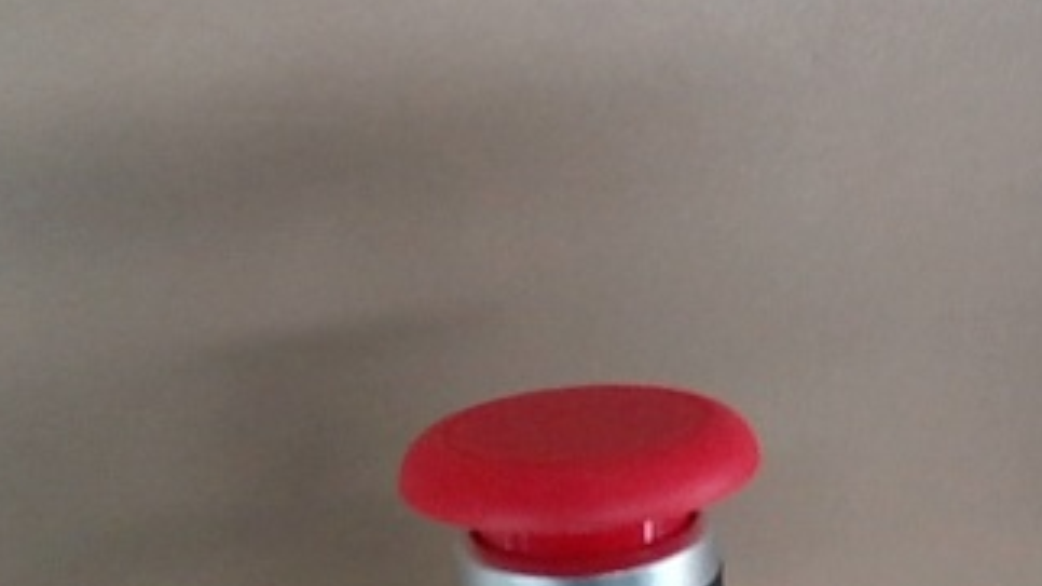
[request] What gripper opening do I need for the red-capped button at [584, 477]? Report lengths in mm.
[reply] Looks like 36 millimetres.
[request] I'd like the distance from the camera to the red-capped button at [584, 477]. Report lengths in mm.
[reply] The camera is 128 millimetres from the red-capped button at [584, 477].
